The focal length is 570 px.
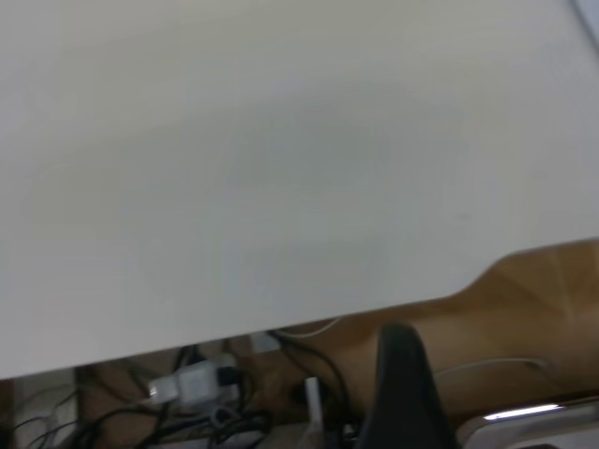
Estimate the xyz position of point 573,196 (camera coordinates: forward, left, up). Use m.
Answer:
(0.433, -0.200, 0.026)

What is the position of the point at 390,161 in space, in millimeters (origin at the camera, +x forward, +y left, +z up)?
(453, -67, 55)

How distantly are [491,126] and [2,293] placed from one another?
16.06 inches

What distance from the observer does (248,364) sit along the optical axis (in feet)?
4.70

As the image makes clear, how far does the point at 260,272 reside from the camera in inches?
17.41

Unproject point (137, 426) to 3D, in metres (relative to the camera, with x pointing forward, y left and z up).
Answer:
(1.442, 0.421, -0.487)

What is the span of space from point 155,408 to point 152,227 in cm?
111.2

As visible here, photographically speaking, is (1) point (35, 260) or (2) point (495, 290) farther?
(2) point (495, 290)

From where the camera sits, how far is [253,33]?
19.22 inches

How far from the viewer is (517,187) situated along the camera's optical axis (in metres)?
0.44

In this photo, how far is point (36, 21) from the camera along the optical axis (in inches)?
20.09

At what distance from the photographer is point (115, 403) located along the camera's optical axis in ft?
4.79

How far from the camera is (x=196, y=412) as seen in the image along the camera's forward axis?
4.685ft

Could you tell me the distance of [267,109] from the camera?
472 mm

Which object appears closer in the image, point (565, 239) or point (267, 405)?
point (565, 239)

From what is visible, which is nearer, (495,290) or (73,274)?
(73,274)

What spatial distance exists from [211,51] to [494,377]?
1119 millimetres

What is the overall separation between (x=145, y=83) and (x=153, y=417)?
1.15 m

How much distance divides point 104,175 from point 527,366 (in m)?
1.16

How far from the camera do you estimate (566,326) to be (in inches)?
52.90

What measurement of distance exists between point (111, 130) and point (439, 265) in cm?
28.8
